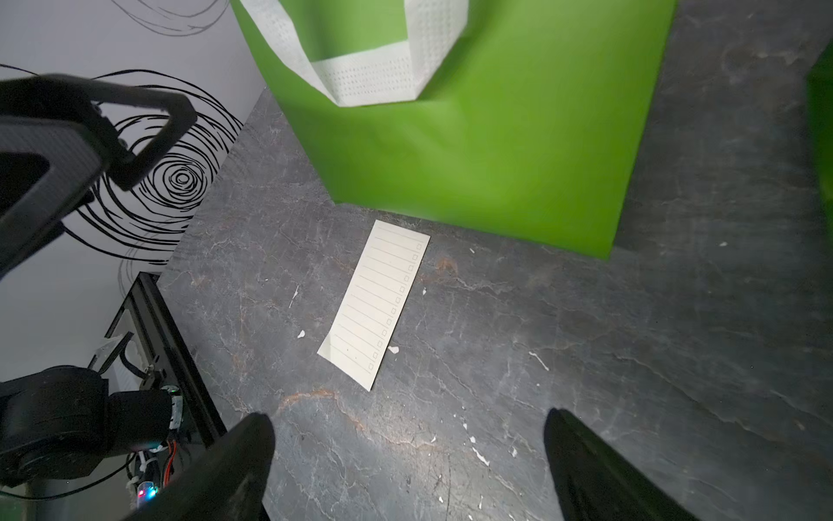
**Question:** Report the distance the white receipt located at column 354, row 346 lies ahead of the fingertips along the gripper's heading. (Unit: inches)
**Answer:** 5.9 in

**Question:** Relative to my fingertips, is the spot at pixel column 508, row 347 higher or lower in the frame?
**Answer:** higher

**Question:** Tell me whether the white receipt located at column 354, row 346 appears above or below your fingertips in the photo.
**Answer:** above

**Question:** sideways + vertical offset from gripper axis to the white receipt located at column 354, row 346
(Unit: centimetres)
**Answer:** 5.3 cm to the left / 10.4 cm down

